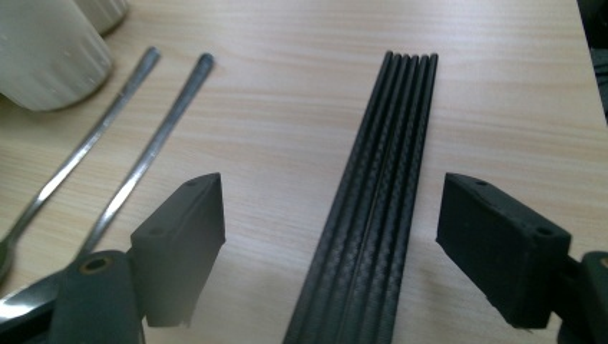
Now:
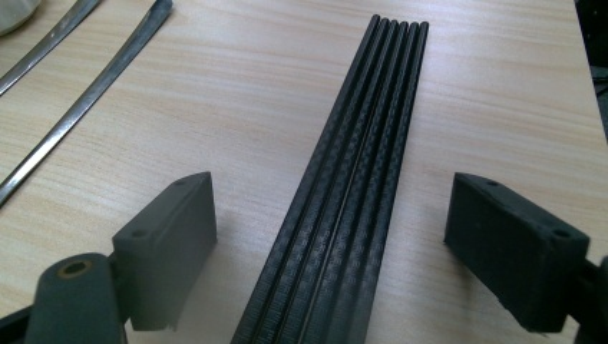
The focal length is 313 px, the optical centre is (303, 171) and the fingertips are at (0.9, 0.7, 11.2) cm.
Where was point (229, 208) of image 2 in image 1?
[273, 233]
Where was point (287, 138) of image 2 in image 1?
[317, 170]
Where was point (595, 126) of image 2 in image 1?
[602, 140]
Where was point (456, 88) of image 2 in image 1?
[466, 112]
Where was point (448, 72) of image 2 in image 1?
[458, 98]
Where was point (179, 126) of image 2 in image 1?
[227, 165]
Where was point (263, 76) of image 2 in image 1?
[293, 116]
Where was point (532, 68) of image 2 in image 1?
[539, 87]
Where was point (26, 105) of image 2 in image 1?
[107, 155]
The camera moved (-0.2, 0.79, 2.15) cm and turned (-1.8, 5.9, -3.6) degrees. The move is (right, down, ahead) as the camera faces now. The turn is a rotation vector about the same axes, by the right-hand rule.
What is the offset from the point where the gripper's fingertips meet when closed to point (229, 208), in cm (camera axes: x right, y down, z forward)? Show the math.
Match in image 1: (273, 233)
Lens distortion: small
With the camera's turn undone = (273, 233) rotated by (1.8, -5.9, 3.6) degrees = (237, 221)
Parallax in y = 221 − 208 = 13 px
Pixels from centre = 221 − 171 = 50 px
Depth = (focal length × move down − pixels from centre × move ahead) ÷ parallax = (313 × 0.79 − 50 × 2.15) ÷ 13 = (247.27 − 107.5) ÷ 13 = 139.77 ÷ 13 = 10.8 cm
Right of the camera = (x − centre x) × depth ÷ focal length = (229 − 303) × 10.8 ÷ 313 = -2.6 cm
Down from the camera = (y − centre y) × depth ÷ focal length = (208 − 171) × 10.8 ÷ 313 = 1.3 cm
From the fingertips = (right, down, depth) − fingertips = (-2.6, 1.3, 10.8) − (0.9, 0.7, 11.2) = (-3.5, 0.6, -0.4) cm
Between the fingers? maybe
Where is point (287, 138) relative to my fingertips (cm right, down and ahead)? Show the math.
Match in image 1: (317, 170)
Lens distortion: small
With the camera's turn undone = (317, 170) rotated by (1.8, -5.9, 3.6) degrees = (285, 160)
Parallax in y = 160 − 138 = 22 px
Pixels from centre = 160 − 171 = -11 px
Depth = (focal length × move down − pixels from centre × move ahead) ÷ parallax = (313 × 0.79 − (-11) × 2.15) ÷ 22 = (247.27 − (-23.65)) ÷ 22 = 270.92 ÷ 22 = 12.3 cm
Right of the camera = (x − centre x) × depth ÷ focal length = (287 − 303) × 12.3 ÷ 313 = -0.6 cm
Down from the camera = (y − centre y) × depth ÷ focal length = (138 − 171) × 12.3 ÷ 313 = -1.3 cm
From the fingertips = (right, down, depth) − fingertips = (-0.6, -1.3, 12.3) − (0.9, 0.7, 11.2) = (-1.5, -2.0, 1.1) cm
Between the fingers? no
